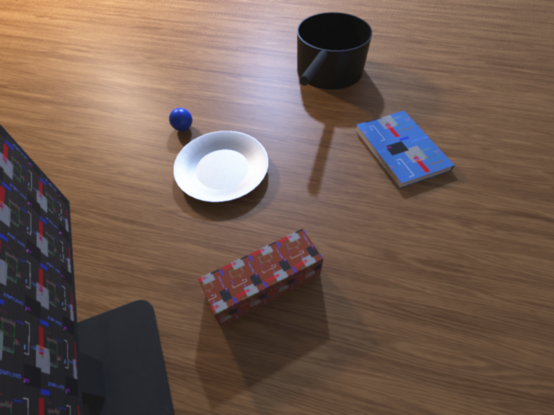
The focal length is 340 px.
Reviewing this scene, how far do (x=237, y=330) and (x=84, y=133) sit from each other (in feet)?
2.142

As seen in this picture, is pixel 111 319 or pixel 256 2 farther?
pixel 256 2

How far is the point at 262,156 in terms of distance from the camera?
78.2cm

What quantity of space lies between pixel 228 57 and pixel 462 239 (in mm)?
829

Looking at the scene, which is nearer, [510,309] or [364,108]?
[510,309]

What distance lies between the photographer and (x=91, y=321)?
583 mm

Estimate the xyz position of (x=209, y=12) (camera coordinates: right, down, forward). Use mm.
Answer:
(-241, -697, 1214)

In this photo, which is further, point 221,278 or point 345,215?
point 345,215

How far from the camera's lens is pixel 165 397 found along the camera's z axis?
0.515 meters

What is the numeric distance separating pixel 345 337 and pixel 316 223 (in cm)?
22.9

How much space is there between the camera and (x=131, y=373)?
53.5 cm

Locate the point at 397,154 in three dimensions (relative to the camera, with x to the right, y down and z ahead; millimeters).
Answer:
(275, -121, 776)

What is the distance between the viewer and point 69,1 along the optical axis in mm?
1288

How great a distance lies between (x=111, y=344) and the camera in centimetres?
56.1

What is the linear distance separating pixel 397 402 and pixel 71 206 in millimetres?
730

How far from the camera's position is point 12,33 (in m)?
1.162

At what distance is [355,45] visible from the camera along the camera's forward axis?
3.281 ft
